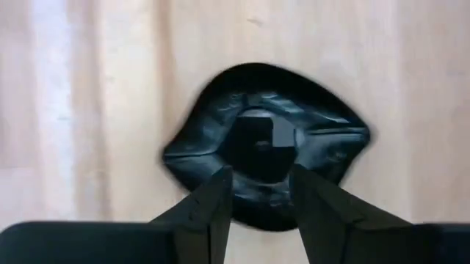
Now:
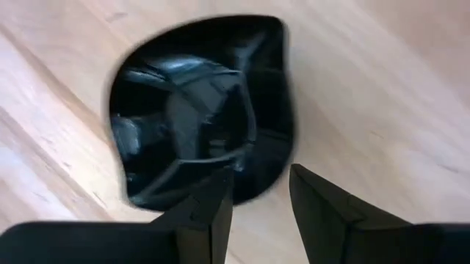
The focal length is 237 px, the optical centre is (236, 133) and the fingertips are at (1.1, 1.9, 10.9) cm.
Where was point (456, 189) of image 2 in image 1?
out of view
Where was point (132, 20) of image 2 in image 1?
[264, 33]
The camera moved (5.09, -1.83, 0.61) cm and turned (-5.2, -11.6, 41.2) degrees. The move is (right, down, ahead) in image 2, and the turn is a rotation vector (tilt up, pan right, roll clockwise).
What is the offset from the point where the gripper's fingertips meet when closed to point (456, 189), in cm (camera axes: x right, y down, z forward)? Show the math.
Same point in image 1: out of view, so can't triangulate
Depth by eye ~ 10.4 cm
Right of the camera ~ 9.8 cm
Down from the camera ~ 2.5 cm
From the fingertips = (right, down, depth) - fingertips = (9.8, 2.5, 10.4) - (1.1, 1.9, 10.9) = (8.7, 0.6, -0.5) cm
Would the fingertips close on that exact spot? no
